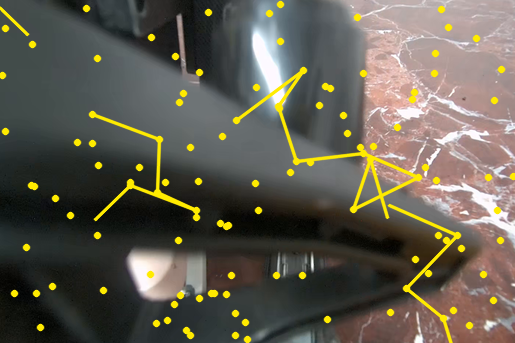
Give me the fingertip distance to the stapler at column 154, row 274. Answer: Approx. 5.9 cm
